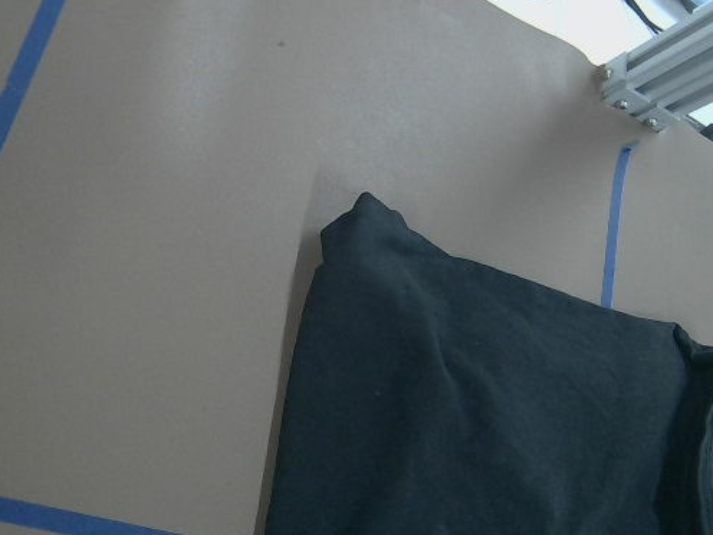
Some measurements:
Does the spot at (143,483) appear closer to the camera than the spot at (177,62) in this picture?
yes
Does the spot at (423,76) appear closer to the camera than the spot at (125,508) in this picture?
no
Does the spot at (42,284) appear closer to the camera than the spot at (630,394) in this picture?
yes
